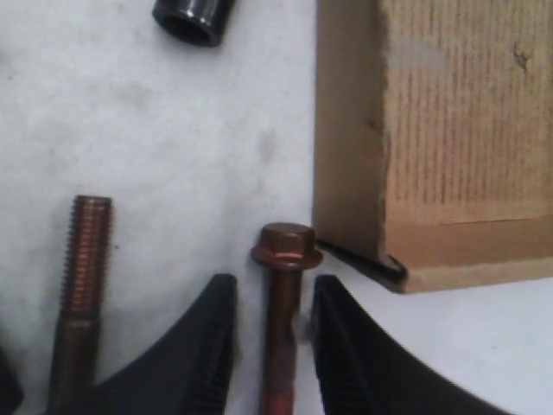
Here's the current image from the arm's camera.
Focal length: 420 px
> Say the depth of the surface at <51, 290>. [cm] Roughly is fine. Spell it out.
Ten centimetres.
> Say the depth of the surface at <5, 31>. [cm] Roughly is fine. Spell it out.
Ten centimetres.
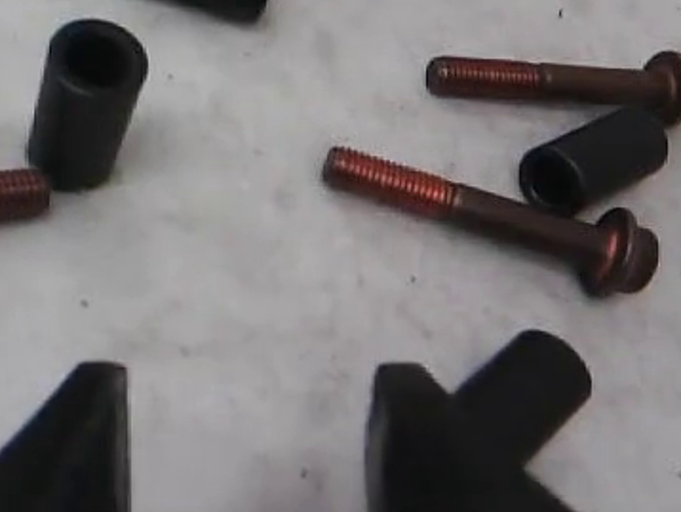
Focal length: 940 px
> Say the depth of the surface at <508, 217>. [cm] Roughly is fine. Spell it out.
Twenty-one centimetres.
> Say the depth of the surface at <99, 436>. [cm] Roughly is fine. Spell it out.
Ten centimetres.
